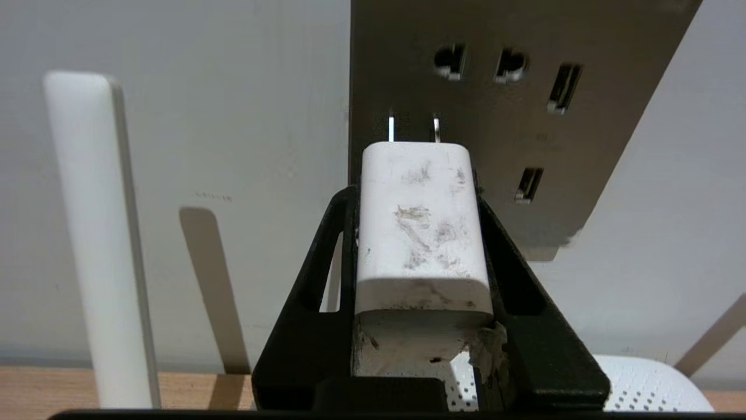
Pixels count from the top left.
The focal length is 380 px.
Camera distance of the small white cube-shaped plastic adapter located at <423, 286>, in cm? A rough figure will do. about 8 cm
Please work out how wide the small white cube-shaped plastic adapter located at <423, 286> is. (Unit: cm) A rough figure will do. about 3 cm
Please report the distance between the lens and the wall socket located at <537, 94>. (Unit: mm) about 112 mm
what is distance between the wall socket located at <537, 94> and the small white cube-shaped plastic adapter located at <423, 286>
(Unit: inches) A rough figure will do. about 3 in
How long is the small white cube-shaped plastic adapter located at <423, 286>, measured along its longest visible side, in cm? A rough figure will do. about 6 cm
